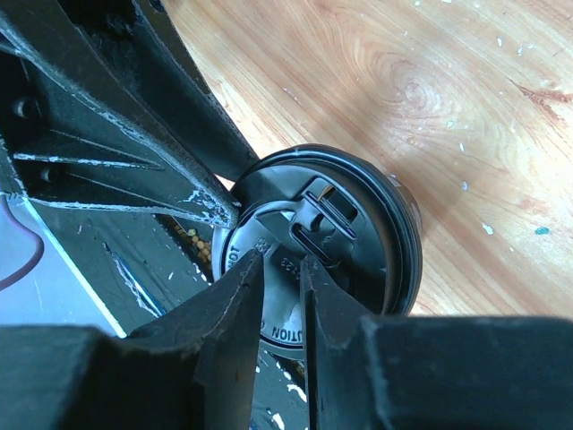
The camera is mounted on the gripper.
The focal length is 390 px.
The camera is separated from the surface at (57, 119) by 133 mm.
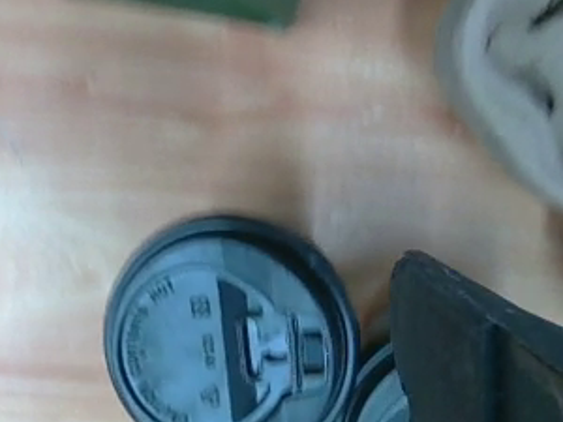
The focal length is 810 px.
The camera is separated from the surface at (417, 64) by 369 mm.
